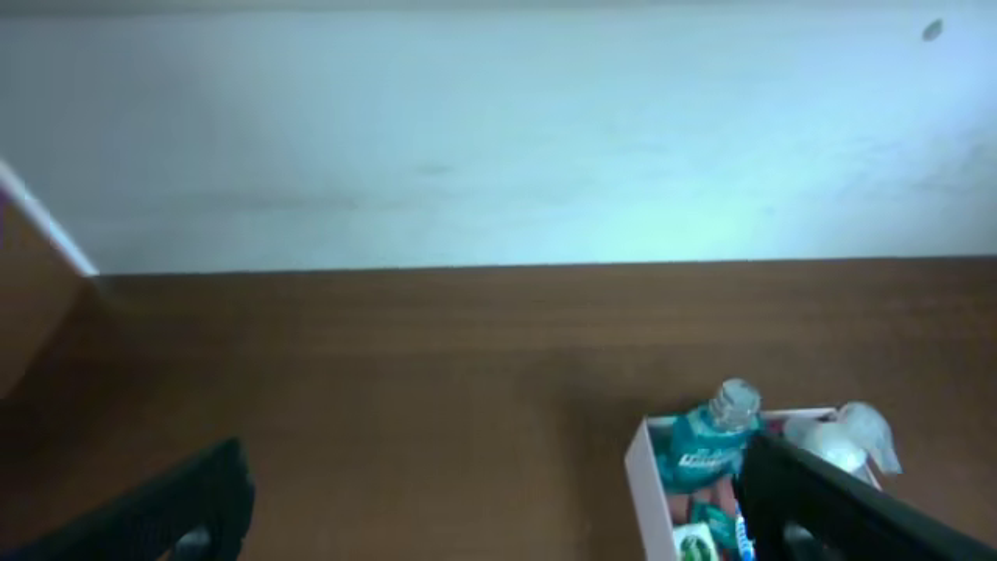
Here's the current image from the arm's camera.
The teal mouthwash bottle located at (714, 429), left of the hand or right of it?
right
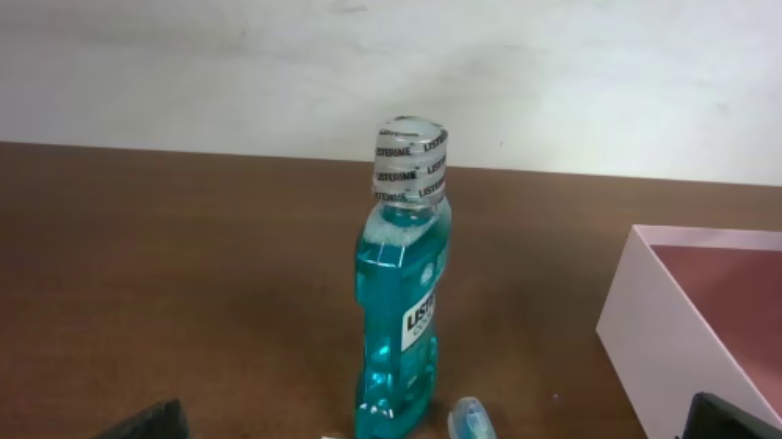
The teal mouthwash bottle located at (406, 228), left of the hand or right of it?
left
